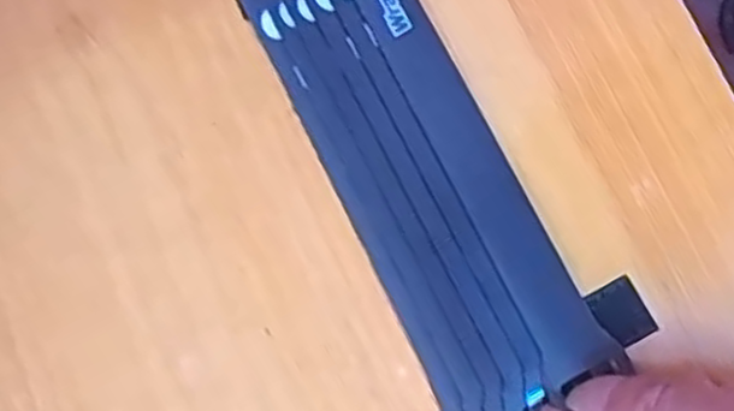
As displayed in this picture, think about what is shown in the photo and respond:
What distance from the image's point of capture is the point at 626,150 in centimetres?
26.7

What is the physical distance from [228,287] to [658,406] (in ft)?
0.447

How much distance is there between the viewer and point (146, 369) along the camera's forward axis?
28.5 centimetres

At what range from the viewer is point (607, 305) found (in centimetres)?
26.1

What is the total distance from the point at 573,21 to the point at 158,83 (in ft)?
0.455

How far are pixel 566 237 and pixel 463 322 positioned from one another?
0.042 meters

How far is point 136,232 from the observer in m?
0.289

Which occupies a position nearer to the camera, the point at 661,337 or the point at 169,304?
the point at 661,337

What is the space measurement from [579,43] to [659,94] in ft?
0.101

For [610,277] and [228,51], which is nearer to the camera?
[610,277]

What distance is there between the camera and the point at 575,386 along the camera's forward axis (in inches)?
9.95

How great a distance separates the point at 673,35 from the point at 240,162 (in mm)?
147

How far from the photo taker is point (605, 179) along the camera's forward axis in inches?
10.56

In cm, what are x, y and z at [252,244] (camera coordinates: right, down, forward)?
(-3.6, 1.2, 28.2)

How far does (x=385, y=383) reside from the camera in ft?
0.892

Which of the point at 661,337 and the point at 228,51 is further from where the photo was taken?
the point at 228,51

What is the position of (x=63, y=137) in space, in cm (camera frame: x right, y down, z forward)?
(-10.0, -2.3, 29.9)

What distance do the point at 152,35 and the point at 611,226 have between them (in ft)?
0.538

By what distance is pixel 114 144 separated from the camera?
296 mm

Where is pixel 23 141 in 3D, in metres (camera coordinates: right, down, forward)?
(-0.113, -0.022, 0.301)

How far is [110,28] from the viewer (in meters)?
0.298
